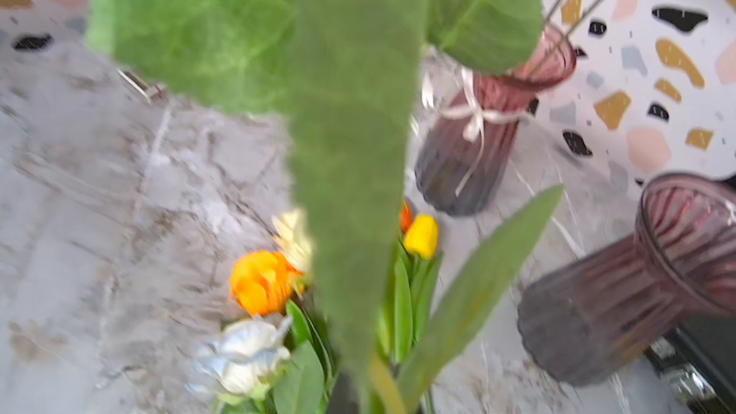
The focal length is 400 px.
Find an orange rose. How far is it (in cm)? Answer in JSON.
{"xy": [265, 277], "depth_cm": 38.0}
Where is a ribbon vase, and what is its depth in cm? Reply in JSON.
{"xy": [465, 150], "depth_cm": 41.2}
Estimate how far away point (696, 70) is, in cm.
45.1
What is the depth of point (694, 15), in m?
0.428
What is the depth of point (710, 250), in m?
0.286
